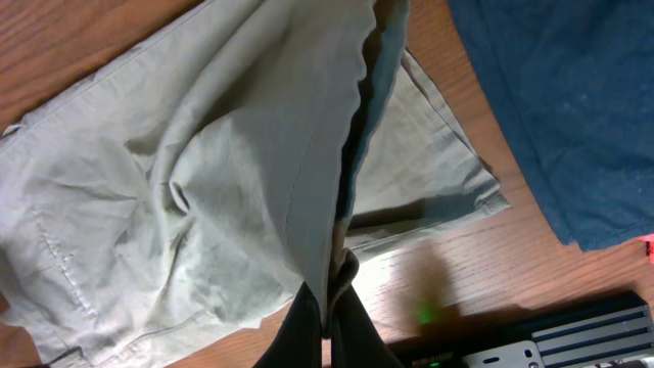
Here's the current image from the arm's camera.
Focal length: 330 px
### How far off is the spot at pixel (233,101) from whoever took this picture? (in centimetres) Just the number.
28.4

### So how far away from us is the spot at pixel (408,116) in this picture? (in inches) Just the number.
11.2

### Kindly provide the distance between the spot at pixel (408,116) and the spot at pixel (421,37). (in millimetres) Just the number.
62

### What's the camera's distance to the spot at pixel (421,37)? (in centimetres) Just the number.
26.1

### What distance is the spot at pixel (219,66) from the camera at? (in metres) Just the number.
0.275

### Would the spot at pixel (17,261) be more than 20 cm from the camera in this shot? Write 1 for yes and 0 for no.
1

